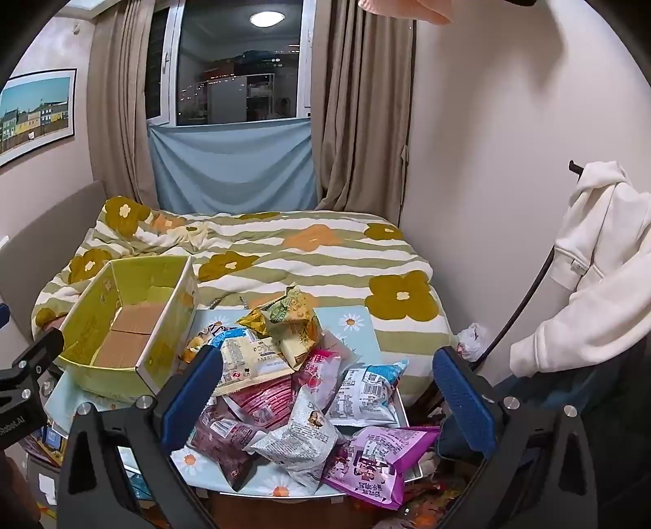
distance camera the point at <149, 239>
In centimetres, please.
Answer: Its depth is about 105.2 centimetres.
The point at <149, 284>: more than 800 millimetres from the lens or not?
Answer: no
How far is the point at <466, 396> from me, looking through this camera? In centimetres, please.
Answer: 7.7 centimetres from the camera.
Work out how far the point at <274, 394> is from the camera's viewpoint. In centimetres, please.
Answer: I'd estimate 31.7 centimetres.
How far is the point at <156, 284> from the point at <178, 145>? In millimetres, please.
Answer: Close to 1376 millimetres.
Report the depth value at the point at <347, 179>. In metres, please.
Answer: 1.431 metres from the camera.
